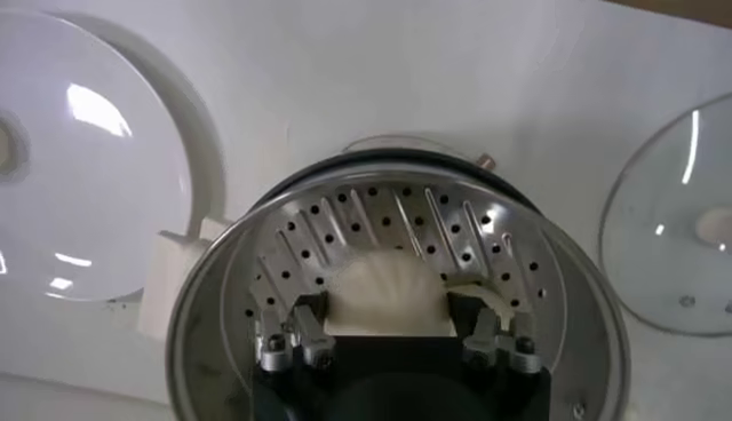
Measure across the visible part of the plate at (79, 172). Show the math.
True size ≈ 31.1 cm
Edges: (95, 38), (95, 300)
Apparent size = 300 − 38 = 262 px
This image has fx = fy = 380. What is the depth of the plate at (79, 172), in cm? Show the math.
Depth = focal length × true size ÷ apparent size = 380 × 31.1 ÷ 262 = 45.1 cm
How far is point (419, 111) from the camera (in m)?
0.40
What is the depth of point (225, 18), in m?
0.38
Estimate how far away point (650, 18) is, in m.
0.36
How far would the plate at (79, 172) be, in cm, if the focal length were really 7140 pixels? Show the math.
Depth = focal length × true size ÷ apparent size = 7140 × 31.1 ÷ 262 = 847.5 cm
